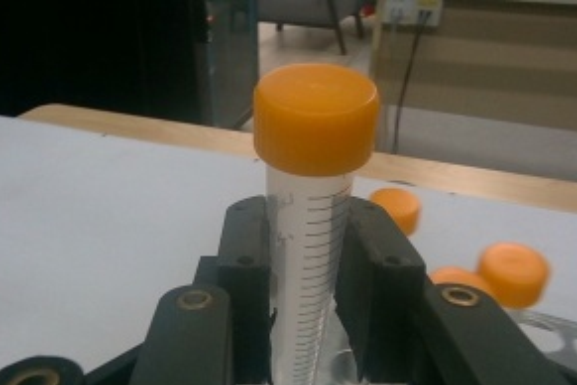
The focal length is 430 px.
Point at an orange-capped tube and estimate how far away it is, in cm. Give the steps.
Pixel: (512, 268)
Endpoints: (497, 245), (536, 301)
Size in pixels = sqrt((536 - 497)**2 + (301 - 245)**2) = 68 px
Real size ~ 2.1 cm
Depth = focal length * real size / size in pixels = 430 * 2.1 / 68 = 13.3 cm
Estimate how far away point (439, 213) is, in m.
0.39
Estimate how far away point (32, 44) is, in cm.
120.3
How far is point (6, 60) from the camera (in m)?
1.15
